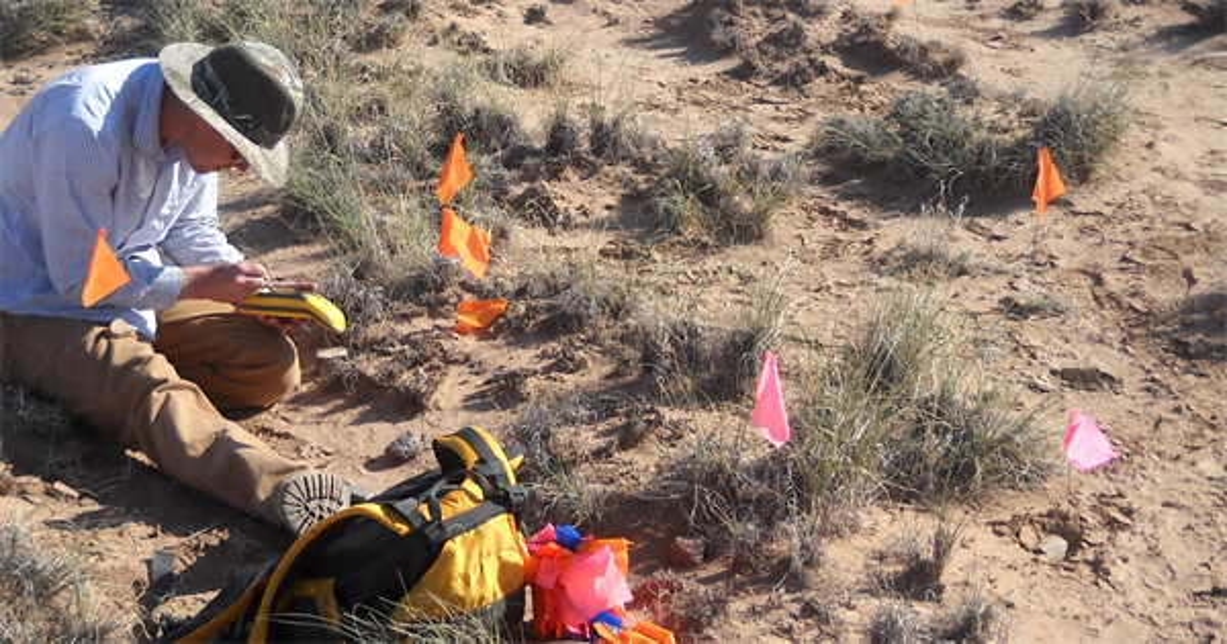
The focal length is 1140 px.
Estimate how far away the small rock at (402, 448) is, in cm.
401.2
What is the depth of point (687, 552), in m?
3.477
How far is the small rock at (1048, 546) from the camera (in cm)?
350.8
